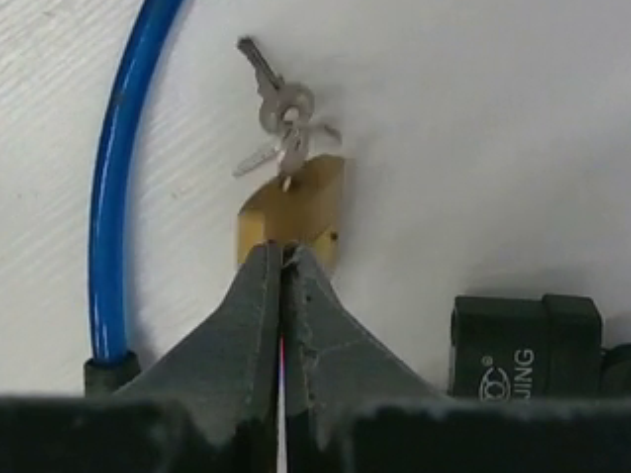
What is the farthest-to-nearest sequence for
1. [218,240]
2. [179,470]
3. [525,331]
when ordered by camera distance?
1. [218,240]
2. [525,331]
3. [179,470]

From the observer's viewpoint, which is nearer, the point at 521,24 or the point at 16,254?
the point at 521,24

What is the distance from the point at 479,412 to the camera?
0.04m

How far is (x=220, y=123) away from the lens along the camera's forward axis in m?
0.28

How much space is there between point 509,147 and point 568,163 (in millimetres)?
22

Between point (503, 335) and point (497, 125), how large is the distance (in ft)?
0.24

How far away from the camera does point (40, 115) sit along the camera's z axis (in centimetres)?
27.5

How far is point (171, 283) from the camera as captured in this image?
0.29m

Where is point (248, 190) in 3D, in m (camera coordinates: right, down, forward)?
(-0.025, -0.017, 0.281)

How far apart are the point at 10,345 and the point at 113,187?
78 mm

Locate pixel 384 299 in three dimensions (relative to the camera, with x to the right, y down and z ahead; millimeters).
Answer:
(25, 23, 289)

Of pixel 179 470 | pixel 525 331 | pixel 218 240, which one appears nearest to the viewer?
pixel 179 470

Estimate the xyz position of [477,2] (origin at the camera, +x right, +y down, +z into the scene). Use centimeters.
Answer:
(5.6, -8.2, 26.5)

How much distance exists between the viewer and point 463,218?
282mm

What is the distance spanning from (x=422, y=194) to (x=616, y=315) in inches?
3.34

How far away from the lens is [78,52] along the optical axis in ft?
0.89

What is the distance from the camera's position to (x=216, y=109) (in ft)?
0.90

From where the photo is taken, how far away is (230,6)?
26.6 cm

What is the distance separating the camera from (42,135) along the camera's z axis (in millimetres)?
276

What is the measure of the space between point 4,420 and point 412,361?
0.875ft

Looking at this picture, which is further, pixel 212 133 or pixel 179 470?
pixel 212 133

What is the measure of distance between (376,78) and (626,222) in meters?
0.10

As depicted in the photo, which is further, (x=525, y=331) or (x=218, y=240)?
(x=218, y=240)
